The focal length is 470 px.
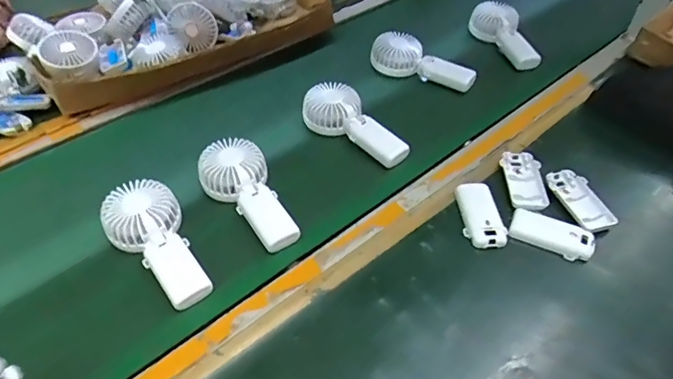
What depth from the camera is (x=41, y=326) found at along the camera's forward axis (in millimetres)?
555

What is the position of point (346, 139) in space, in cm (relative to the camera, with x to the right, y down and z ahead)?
(1.4, -7.2, 67.6)

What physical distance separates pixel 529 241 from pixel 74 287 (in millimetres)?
558

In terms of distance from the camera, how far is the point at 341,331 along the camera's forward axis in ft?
1.590

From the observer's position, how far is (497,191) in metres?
0.611

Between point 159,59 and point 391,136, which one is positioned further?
point 159,59

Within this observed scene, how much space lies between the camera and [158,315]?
23.21 inches

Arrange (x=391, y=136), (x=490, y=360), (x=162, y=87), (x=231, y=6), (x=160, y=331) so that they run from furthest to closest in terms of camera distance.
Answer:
(x=231, y=6), (x=162, y=87), (x=391, y=136), (x=160, y=331), (x=490, y=360)

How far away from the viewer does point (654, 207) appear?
2.000 ft

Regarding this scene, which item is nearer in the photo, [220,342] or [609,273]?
[220,342]

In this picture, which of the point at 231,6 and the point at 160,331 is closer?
the point at 160,331

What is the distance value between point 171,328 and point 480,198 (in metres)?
0.426

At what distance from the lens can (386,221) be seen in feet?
1.892

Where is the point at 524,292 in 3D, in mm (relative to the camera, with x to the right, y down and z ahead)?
(211, 115, 521)

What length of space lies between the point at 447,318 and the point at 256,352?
0.200 m

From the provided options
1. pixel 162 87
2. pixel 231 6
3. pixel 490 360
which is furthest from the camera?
pixel 231 6

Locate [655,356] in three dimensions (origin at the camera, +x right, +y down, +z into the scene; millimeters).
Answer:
(327, 171, 478)

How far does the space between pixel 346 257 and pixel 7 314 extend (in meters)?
0.402

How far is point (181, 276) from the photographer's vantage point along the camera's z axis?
1.680 ft

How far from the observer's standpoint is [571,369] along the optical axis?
46.0 centimetres

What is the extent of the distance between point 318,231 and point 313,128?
0.528 ft

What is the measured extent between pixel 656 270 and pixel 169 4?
87.8cm

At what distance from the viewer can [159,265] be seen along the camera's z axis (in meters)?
0.517
